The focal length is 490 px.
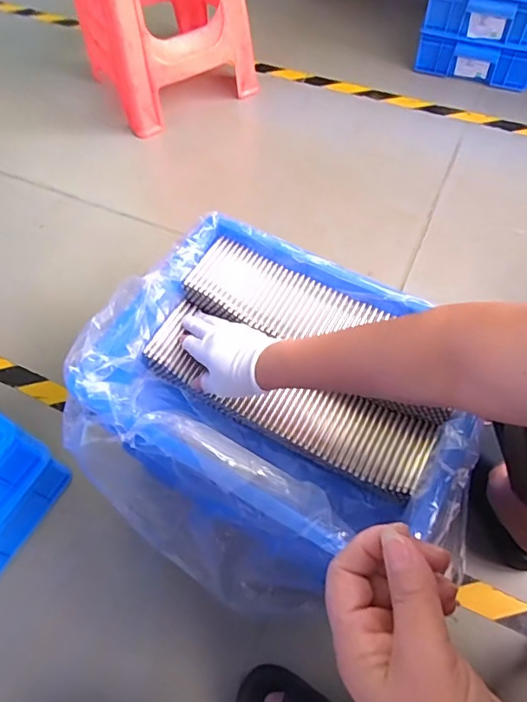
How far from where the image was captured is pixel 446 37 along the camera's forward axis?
1.180 meters

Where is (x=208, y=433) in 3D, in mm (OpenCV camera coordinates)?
(-57, 86, 515)

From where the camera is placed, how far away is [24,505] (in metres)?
0.738

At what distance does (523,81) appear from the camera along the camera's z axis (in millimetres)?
1208

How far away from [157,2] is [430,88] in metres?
0.722

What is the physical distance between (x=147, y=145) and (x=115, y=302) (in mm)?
764

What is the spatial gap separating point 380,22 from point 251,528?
1640 mm

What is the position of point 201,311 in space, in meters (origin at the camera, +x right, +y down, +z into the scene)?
(-0.082, -0.053, 0.655)

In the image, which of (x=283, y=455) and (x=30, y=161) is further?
(x=30, y=161)

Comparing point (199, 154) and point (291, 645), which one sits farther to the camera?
point (199, 154)

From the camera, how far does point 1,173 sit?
115.1cm

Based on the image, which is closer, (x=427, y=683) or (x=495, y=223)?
(x=427, y=683)

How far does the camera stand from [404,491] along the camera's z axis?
532mm

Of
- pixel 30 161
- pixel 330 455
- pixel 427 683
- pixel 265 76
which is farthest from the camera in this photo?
pixel 265 76

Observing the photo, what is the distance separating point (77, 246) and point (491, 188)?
36.23 inches

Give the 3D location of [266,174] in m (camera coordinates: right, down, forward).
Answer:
(0.008, -0.384, 1.075)

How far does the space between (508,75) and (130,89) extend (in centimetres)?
91.0

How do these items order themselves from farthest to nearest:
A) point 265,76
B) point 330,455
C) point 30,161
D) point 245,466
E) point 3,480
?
point 265,76 → point 30,161 → point 3,480 → point 330,455 → point 245,466

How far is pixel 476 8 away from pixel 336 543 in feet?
4.059

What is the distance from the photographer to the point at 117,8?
972 mm

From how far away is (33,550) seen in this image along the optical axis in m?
0.710

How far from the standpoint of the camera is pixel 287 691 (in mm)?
622

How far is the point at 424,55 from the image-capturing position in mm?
1231
